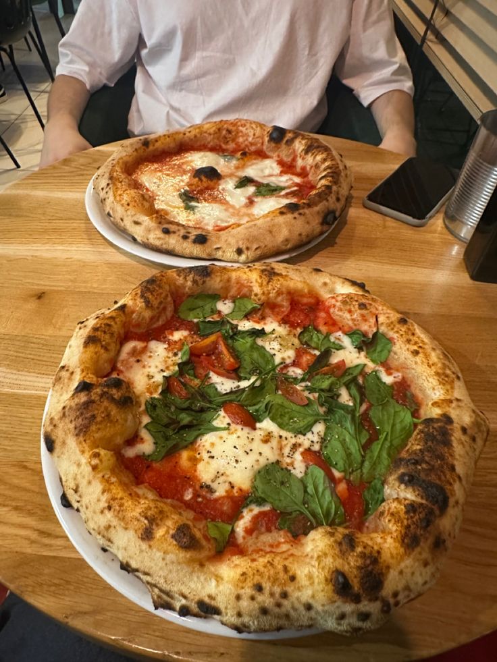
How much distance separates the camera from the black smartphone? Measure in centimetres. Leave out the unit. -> 90.7
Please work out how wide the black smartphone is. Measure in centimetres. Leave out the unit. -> 7.6
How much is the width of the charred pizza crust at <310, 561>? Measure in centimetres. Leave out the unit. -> 29.6
